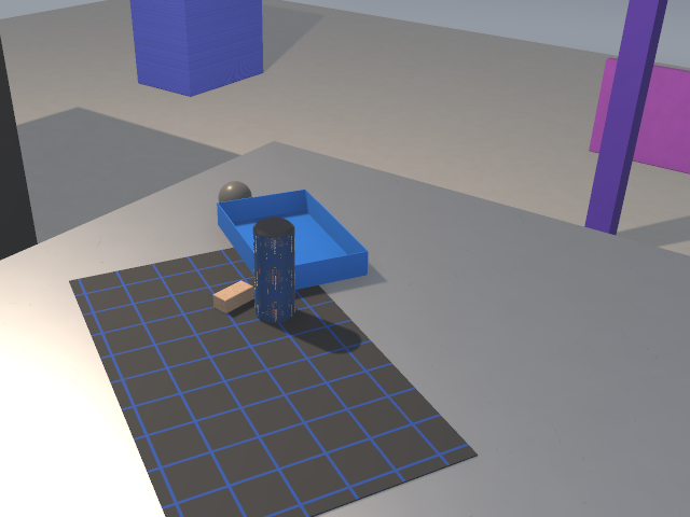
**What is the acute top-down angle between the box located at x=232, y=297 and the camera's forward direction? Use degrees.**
about 39 deg

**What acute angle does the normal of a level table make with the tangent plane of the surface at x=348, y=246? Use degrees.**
about 1 deg

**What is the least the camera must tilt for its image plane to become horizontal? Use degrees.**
about 61 deg

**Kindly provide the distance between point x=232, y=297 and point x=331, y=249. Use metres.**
about 0.22 metres

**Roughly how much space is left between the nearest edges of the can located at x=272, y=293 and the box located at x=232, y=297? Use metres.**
about 0.02 metres

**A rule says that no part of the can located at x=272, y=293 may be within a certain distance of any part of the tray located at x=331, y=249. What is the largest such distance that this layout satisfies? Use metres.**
about 0.02 metres

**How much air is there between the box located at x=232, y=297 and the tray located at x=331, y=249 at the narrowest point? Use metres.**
about 0.02 metres

